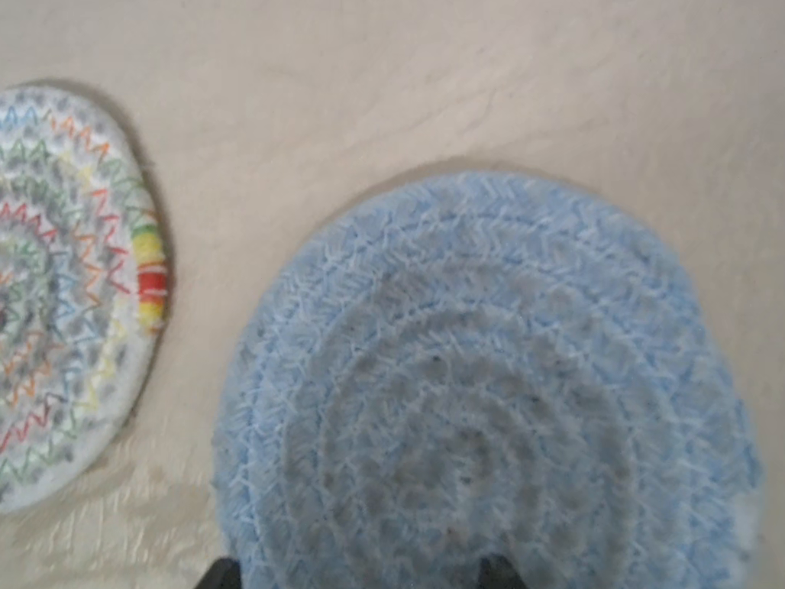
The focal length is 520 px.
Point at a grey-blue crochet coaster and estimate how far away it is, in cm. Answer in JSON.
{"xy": [482, 388], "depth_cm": 10.0}
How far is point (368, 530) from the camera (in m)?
0.10
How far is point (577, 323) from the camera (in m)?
0.10
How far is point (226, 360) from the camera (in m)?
0.12
